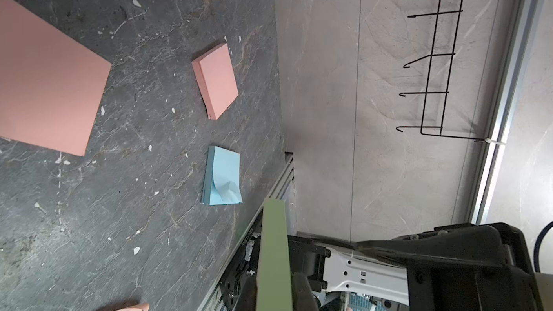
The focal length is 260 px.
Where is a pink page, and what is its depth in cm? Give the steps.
Pixel: (29, 84)
Edge pixels: (11, 138), (46, 22)
Size in pixels = √((46 − 11)² + (138 − 22)²) = 121 px
Physical size ≈ 7.6 cm
Distance from the camera = focal length × physical size ÷ size in pixels = 260 × 7.6 ÷ 121 = 16.3 cm
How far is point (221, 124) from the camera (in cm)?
40.3
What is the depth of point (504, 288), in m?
0.14
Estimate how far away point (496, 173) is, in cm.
58.7
